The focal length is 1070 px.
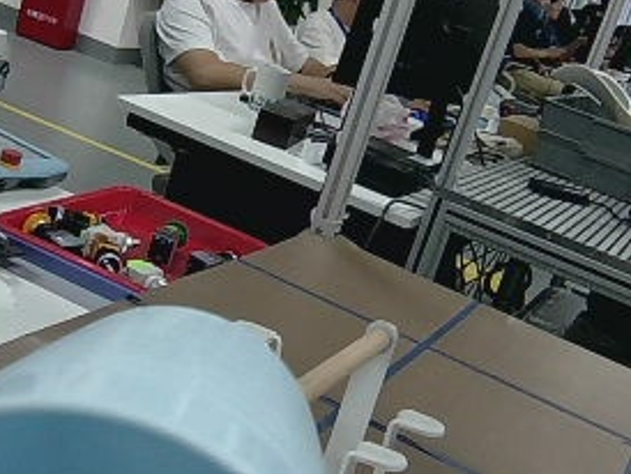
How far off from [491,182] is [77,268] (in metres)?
1.132

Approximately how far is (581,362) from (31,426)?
114.1cm

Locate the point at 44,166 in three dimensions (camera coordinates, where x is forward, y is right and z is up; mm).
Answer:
(1466, -375, 97)

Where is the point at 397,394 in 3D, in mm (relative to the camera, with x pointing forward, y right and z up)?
(1009, 76, -148)

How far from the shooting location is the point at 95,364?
0.540 ft

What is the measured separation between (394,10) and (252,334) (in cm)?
115.3

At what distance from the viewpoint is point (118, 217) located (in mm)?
1408

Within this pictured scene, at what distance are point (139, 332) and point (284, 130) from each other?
2001 millimetres

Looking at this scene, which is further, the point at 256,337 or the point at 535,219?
the point at 535,219

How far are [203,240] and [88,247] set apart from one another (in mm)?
214

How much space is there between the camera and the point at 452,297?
1.353 metres

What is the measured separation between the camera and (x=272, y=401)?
0.180m

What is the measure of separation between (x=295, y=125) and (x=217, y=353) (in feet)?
6.609

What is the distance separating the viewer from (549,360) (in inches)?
48.81

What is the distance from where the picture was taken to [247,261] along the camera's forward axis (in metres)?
1.238

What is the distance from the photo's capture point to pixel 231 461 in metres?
0.143

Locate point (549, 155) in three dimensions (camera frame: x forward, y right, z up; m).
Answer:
(2.425, 0.525, 0.185)

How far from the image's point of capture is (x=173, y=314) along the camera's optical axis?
0.661ft

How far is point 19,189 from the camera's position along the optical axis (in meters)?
1.401
